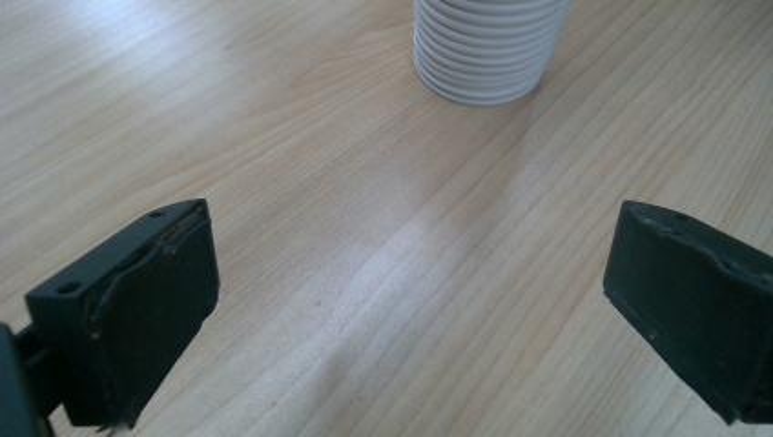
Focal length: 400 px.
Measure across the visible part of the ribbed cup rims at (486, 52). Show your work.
Physical span ≈ 6.7 cm
Opposite edges: (414, 52), (551, 52)
Span in the image = 551 - 414 = 137 px
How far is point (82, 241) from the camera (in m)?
0.179
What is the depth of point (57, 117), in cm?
21.6
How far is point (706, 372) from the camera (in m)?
0.068
